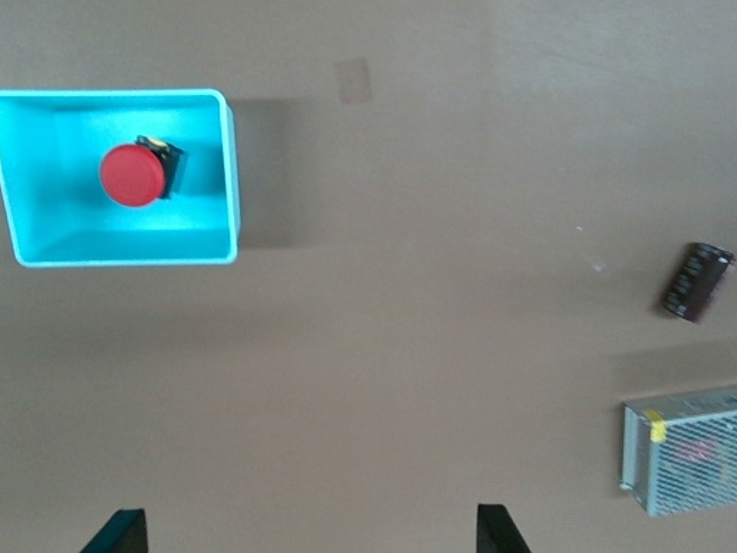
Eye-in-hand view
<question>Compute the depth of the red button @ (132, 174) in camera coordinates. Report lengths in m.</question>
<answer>around 0.341m</answer>
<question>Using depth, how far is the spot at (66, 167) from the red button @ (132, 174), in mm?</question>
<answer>around 108mm</answer>
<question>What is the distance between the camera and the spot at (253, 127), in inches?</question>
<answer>around 16.3in</answer>
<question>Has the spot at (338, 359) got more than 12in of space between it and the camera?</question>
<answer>yes</answer>
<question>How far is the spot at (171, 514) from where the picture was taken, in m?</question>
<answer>around 0.503m</answer>
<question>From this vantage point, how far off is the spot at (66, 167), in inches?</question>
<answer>around 16.2in</answer>
